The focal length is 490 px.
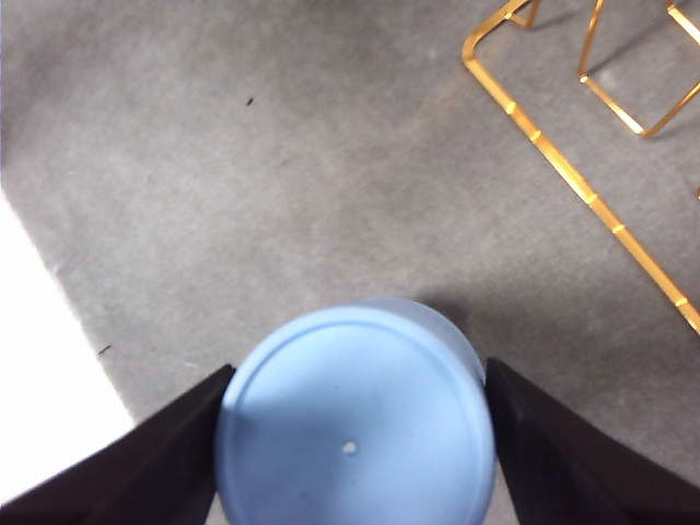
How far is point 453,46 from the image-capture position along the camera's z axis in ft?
0.868

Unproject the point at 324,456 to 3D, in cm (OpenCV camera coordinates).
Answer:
(-0.7, 4.0, 10.1)

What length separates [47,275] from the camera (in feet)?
0.942

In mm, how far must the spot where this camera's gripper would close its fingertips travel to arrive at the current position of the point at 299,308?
138

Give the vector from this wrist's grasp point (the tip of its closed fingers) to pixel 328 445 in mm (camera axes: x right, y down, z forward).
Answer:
(-7, 8, -22)

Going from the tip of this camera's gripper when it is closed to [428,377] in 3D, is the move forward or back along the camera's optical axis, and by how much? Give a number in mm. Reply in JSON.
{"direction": "back", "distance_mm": 23}

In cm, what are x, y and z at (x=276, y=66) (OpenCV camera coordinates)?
(-4.7, -11.1, 28.2)

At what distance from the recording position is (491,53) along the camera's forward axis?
261 mm

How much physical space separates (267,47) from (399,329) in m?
0.237

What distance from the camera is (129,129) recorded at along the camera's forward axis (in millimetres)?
293

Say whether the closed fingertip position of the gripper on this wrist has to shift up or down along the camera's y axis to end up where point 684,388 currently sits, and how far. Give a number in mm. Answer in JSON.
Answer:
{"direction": "down", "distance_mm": 27}

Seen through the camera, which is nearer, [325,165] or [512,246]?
[512,246]

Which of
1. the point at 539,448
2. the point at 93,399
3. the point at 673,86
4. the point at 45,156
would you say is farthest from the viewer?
the point at 45,156

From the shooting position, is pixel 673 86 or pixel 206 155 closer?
pixel 673 86

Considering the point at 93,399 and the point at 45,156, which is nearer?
the point at 93,399

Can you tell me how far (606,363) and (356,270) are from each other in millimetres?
125

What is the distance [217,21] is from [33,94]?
128 millimetres

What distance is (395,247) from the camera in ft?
0.830

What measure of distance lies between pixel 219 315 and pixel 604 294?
19.3 centimetres

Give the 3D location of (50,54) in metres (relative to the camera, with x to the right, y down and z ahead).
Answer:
(-0.196, -0.132, 0.314)

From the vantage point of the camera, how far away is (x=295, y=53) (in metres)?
0.281

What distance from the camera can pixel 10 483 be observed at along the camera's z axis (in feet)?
0.888

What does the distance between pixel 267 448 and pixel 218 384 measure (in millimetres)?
18

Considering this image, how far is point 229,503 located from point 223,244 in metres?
0.187

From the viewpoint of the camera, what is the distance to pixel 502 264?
242 mm

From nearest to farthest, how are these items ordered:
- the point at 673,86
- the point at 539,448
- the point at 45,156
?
the point at 539,448 < the point at 673,86 < the point at 45,156

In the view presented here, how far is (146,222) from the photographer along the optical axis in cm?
28.1
